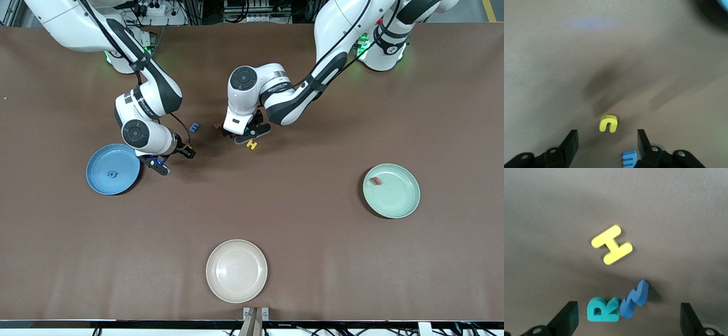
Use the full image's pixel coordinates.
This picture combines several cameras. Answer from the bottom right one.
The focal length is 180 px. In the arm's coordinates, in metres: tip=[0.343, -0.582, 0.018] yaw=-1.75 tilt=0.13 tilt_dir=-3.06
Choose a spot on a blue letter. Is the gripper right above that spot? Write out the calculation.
Blue letter: pixel (634, 299)
Spot straight below the gripper: (629, 310)
Gap right in the picture ≈ 0.005 m
Gap up in the picture ≈ 0.012 m
Picture right, in the arm's axes = (cos(yaw), sin(yaw)) = (cos(-1.75), sin(-1.75)) = (-0.178, -0.984)
Picture up, in the arm's axes = (-sin(yaw), cos(yaw)) = (0.984, -0.178)
Move = gap right × picture right + gap up × picture up = 0.005 × (-0.178, -0.984) + 0.012 × (0.984, -0.178) = (0.011, -0.007) m
Goal = tip + move = (0.343, -0.582) + (0.011, -0.007) = (0.354, -0.589) m
Length of the move = √(0.011² + (-0.007)²) = 0.013 m
Lined up (within 0.02 m)? 0.013 < 0.02, so yes
